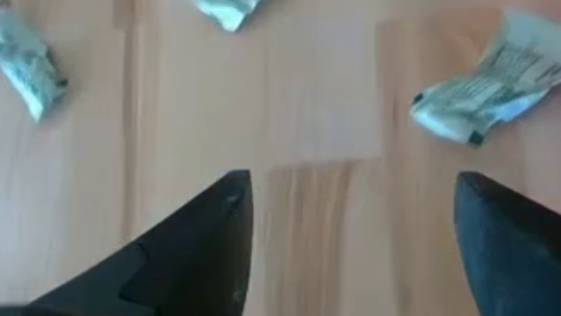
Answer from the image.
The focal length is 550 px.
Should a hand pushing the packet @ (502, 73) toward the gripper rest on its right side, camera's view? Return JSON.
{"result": "yes"}
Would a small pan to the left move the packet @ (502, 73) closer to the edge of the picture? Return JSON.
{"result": "yes"}
